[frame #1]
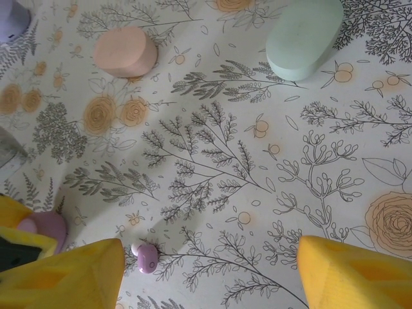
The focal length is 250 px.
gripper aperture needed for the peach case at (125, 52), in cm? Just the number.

5.9

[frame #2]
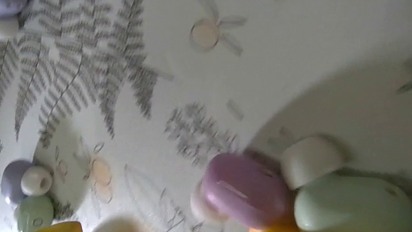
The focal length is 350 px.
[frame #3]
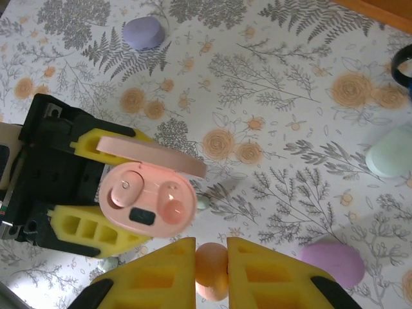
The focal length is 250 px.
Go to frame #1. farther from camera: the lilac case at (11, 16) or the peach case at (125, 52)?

lilac case

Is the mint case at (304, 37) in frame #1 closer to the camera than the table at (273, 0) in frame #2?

no

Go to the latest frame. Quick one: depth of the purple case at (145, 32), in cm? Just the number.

35.8

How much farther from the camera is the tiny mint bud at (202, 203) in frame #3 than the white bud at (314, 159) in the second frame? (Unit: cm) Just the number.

23.2

